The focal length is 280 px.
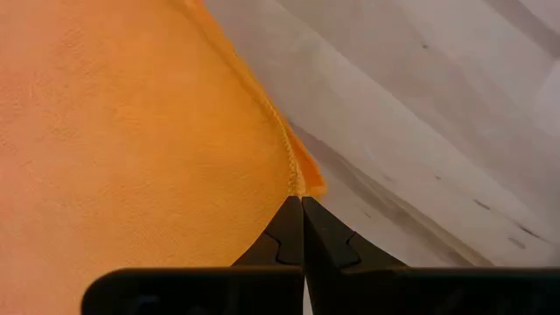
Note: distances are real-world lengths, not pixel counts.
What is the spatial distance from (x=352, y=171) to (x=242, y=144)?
60mm

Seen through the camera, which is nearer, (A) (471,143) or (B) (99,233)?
(B) (99,233)

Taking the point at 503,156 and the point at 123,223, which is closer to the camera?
the point at 123,223

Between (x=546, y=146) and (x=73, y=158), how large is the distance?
0.845 ft

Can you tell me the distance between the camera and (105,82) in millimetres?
139

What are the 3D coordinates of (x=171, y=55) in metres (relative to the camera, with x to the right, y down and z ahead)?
(-0.054, -0.052, 0.142)

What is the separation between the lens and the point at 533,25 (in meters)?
0.166

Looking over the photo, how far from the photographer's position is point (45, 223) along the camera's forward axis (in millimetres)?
136

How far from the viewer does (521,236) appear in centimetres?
15.9

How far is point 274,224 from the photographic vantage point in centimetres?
8.0

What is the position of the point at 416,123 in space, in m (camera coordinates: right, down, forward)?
(0.077, -0.020, 0.157)

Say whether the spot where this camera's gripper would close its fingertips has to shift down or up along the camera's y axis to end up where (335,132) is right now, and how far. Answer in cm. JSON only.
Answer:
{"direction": "up", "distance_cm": 3.3}

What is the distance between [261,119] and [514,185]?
149mm

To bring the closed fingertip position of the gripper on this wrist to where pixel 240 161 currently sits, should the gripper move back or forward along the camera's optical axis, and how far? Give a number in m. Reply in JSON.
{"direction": "forward", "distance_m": 0.034}

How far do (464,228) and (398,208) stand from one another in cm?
4.0

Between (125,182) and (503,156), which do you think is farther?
(503,156)

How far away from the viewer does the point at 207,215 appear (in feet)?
0.463

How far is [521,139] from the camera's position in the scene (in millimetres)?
162

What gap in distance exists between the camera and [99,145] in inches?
5.45

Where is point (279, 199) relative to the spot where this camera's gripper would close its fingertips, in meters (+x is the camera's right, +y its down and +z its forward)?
(-0.010, 0.002, 0.034)

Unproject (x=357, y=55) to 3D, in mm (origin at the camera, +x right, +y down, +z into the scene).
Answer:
(43, -57, 155)

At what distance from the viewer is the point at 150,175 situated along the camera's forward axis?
0.140 metres

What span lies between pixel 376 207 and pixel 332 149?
0.040 m

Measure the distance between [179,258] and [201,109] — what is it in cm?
7.5

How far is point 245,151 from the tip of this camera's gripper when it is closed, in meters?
0.049
